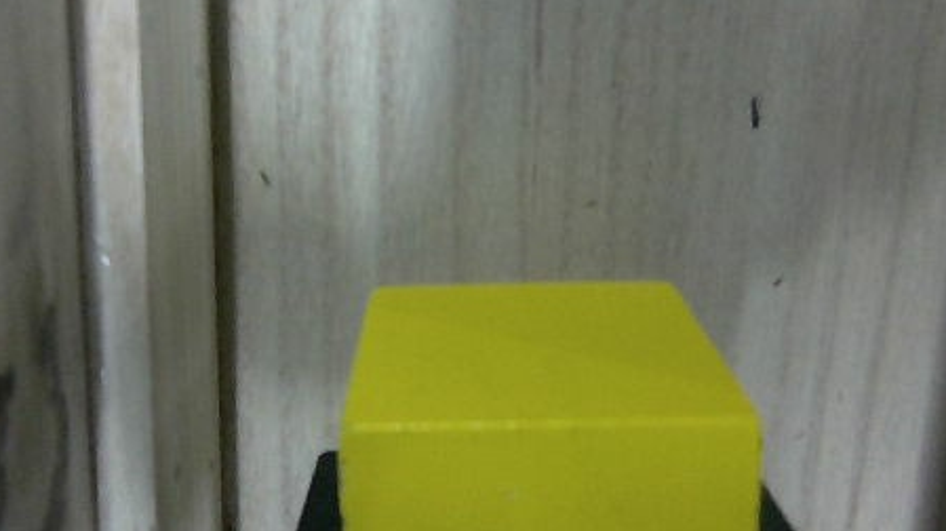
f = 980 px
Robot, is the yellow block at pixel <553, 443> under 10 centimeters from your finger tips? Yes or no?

yes

